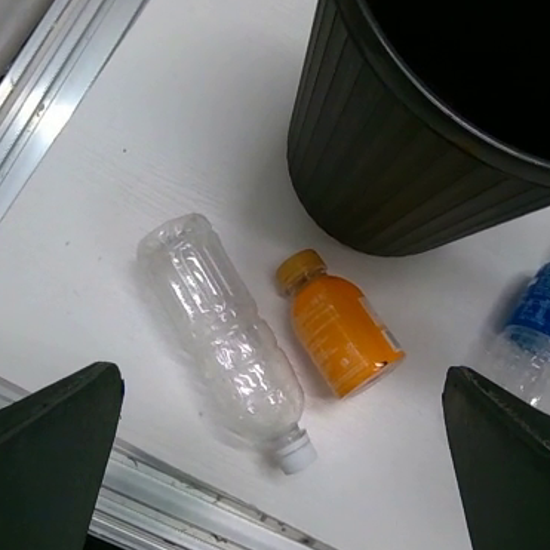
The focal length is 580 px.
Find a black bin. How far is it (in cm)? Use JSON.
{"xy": [481, 91], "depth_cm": 47.5}
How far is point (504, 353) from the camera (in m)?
0.519
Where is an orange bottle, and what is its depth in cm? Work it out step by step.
Position in the image: (352, 347)
Edge pixels: (291, 256), (374, 380)
Span in pixels = sqrt((374 - 291)^2 + (380 - 256)^2) = 149 px
Actual span ≈ 11.8 cm
Distance = focal length * actual span / span in pixels = 580 * 11.8 / 149 = 45.9 cm
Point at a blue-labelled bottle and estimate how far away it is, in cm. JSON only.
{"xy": [543, 337], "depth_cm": 48.1}
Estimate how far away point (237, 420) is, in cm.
44.3
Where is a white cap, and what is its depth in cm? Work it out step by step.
Position in the image: (297, 454)
Edge pixels: (279, 466), (312, 443)
Span in pixels = sqrt((312 - 279)^2 + (466 - 443)^2) = 40 px
Actual span ≈ 3.0 cm
Distance = focal length * actual span / span in pixels = 580 * 3.0 / 40 = 43.5 cm
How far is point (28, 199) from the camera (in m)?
0.466
